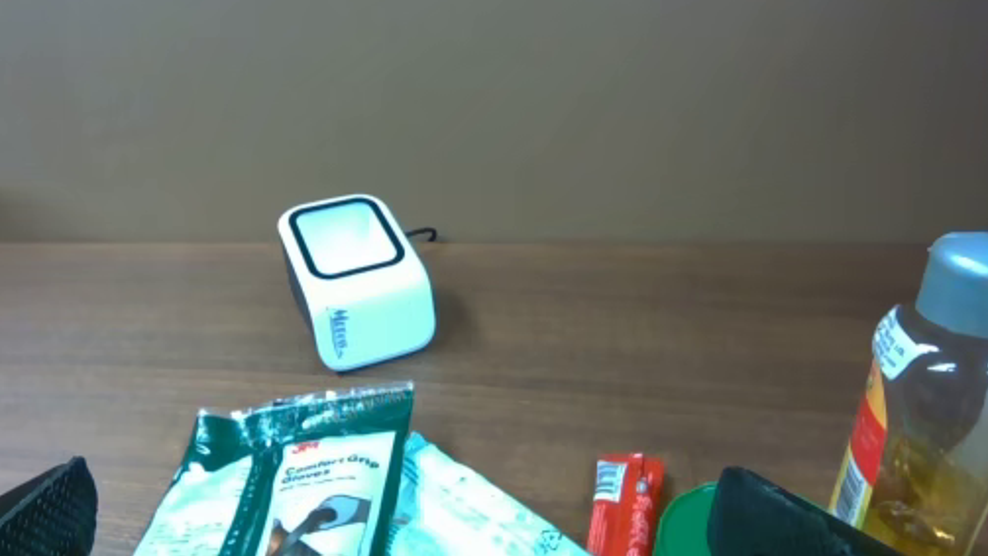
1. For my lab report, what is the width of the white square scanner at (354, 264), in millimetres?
~91mm
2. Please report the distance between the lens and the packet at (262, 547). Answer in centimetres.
~28.5cm
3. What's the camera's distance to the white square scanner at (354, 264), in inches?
~17.9in
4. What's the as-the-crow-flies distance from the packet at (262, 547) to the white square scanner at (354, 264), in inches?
~8.4in
